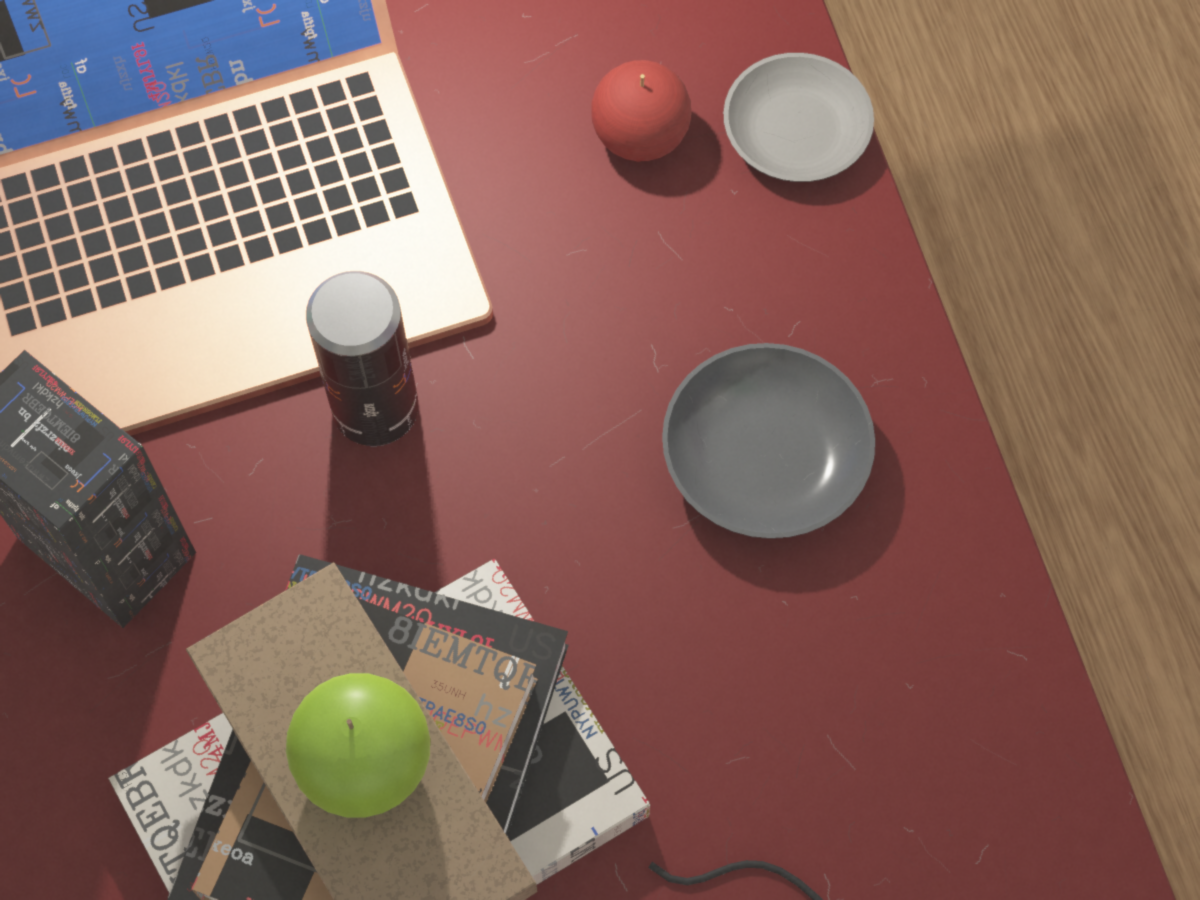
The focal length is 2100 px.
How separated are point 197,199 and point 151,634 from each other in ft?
0.937

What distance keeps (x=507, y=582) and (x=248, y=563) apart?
0.159 m

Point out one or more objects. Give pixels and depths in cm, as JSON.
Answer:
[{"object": "bowl", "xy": [798, 116], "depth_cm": 136.5}, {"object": "laptop", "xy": [210, 195], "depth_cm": 133.2}]

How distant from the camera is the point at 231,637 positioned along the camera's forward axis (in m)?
1.121

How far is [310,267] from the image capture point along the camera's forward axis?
1312 millimetres

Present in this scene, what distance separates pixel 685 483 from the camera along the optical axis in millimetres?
1247

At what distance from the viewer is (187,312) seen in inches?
51.15

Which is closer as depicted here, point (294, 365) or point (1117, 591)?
point (294, 365)

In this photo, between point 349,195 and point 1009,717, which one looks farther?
point 349,195

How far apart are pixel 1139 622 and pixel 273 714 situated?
1199mm

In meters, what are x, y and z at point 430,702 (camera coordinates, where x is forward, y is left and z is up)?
(1.131, 0.091, -0.136)

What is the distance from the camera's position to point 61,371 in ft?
4.210

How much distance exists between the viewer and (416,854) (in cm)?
107.4

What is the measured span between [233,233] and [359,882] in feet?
1.473

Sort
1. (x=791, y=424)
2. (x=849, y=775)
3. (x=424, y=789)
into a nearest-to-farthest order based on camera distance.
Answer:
(x=424, y=789) → (x=849, y=775) → (x=791, y=424)

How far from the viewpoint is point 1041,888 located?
117.0cm

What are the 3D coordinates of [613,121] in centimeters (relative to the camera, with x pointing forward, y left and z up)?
(131.2, -0.8, 20.5)

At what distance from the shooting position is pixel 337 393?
47.71 inches
